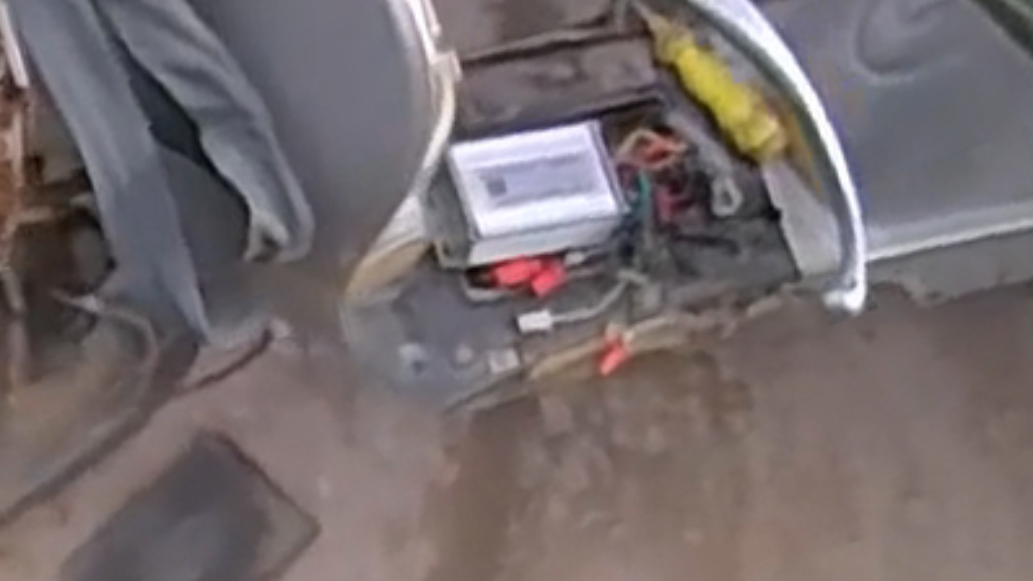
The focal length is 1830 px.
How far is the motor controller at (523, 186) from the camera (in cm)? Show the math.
Edges: (440, 220), (622, 192)
True span ≈ 11.6 cm
Apparent span = sqrt((622 - 440)^2 + (220 - 192)^2) = 184 px
Depth = focal length * true span / apparent span = 1830 * 11.6 / 184 = 115.4 cm
